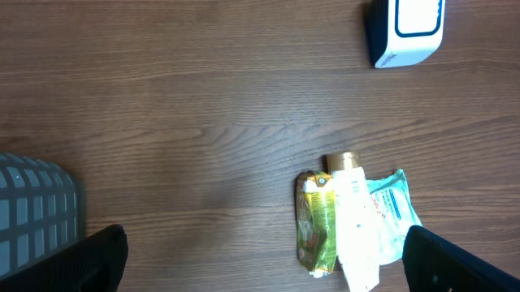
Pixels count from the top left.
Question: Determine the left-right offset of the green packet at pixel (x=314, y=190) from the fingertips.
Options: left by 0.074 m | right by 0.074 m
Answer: right by 0.074 m

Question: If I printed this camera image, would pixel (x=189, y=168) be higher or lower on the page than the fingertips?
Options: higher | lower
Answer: higher

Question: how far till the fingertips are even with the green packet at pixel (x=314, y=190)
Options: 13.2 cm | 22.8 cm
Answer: 22.8 cm

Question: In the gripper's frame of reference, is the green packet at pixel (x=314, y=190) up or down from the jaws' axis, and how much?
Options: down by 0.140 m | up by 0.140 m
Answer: down by 0.140 m

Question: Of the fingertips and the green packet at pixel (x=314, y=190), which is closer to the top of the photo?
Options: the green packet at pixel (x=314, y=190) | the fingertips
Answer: the green packet at pixel (x=314, y=190)

